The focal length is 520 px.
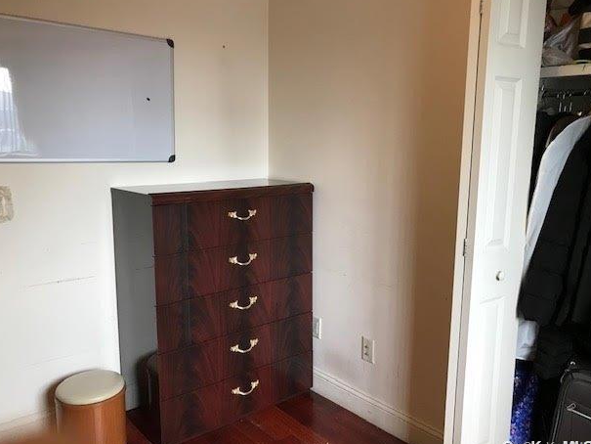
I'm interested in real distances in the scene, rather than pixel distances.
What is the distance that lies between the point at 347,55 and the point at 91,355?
1.86m

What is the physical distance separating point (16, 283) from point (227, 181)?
112 centimetres

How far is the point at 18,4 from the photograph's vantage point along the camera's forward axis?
205cm

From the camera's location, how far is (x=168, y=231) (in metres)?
2.15

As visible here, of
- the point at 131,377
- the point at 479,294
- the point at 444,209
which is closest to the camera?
the point at 479,294

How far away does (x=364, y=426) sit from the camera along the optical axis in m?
2.48

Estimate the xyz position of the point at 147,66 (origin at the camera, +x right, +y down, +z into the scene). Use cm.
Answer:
(-69, -73, 242)

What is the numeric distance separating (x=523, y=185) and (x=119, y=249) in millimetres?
1744

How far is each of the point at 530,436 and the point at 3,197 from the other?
93.4 inches

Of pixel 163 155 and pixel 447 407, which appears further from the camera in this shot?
pixel 163 155

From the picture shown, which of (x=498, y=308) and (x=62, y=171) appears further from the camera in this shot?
(x=62, y=171)

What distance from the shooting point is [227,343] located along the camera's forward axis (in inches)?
95.3

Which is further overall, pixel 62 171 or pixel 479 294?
pixel 62 171

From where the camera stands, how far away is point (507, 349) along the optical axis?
1901 mm

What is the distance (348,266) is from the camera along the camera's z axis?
257 centimetres

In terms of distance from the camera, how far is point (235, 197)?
234cm

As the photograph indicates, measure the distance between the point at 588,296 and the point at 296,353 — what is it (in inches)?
57.0

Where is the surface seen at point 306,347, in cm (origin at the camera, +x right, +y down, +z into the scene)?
(6, 67, 276)

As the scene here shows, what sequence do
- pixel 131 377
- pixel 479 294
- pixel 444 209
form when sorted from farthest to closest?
pixel 131 377 > pixel 444 209 > pixel 479 294

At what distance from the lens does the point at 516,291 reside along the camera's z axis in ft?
6.25

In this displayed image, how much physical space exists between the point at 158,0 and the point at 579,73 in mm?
1837

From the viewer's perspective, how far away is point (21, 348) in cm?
223

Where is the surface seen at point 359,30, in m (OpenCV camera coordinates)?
(0.30, -0.88, 2.37)
